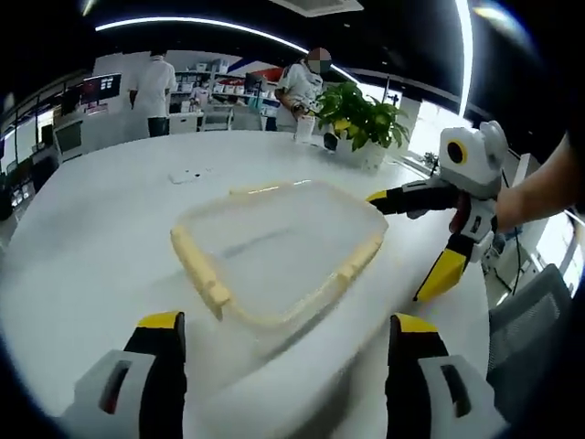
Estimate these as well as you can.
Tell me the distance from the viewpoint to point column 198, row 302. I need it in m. 0.14m
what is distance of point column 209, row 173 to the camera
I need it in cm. 37cm
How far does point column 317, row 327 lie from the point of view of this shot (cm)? 15cm
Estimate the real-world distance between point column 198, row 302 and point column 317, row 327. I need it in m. 0.10m
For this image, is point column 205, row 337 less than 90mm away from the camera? nope
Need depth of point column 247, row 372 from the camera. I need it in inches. 4in
